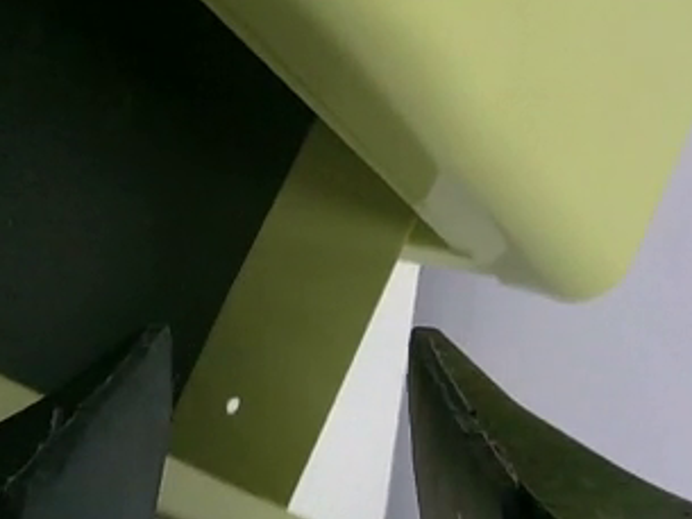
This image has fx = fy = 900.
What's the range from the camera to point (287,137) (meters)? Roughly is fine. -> 0.27 m
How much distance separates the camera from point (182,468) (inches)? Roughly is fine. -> 8 in
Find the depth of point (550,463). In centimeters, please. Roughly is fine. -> 9 cm
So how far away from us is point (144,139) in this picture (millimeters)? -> 233 mm
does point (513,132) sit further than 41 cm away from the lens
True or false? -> False
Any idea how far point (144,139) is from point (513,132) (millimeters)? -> 102 mm
